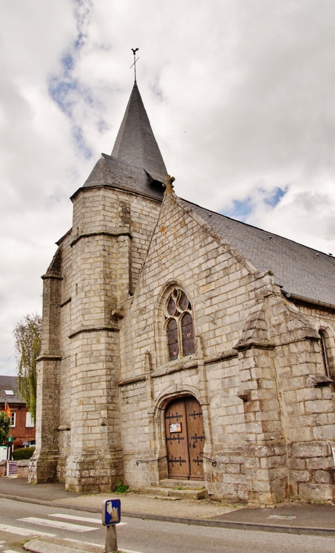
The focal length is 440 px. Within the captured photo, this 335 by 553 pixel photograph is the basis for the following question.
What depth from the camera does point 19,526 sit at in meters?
7.85

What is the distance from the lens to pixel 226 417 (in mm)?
9617

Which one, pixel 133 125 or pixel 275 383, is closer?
pixel 275 383

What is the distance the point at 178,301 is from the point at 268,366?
157 inches

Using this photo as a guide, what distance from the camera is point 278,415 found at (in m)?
8.55

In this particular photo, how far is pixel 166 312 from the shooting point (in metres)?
12.6

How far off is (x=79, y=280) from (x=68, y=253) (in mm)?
3771

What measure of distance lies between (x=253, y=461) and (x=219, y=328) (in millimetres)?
3071

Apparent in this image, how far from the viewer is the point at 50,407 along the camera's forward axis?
16.6m

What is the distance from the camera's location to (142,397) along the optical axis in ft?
40.9

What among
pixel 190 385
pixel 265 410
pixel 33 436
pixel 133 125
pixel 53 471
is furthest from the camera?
pixel 33 436

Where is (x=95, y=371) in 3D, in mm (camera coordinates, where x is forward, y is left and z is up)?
(13492, 2213, -2901)

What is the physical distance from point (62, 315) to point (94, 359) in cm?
463

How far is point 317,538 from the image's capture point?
18.7 ft

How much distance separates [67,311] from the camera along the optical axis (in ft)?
56.6

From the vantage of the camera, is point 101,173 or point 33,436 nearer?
point 101,173

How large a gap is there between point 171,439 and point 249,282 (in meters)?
4.84

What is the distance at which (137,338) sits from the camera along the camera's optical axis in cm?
1323

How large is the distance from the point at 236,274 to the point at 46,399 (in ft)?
33.2

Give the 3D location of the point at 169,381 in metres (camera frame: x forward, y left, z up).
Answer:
(11.52, -0.05, -2.74)

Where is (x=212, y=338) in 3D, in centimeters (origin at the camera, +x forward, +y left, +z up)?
(1038, -106, -146)

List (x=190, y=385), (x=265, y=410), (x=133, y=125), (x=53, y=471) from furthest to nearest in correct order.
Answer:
1. (x=133, y=125)
2. (x=53, y=471)
3. (x=190, y=385)
4. (x=265, y=410)

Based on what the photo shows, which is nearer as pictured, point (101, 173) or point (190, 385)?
point (190, 385)
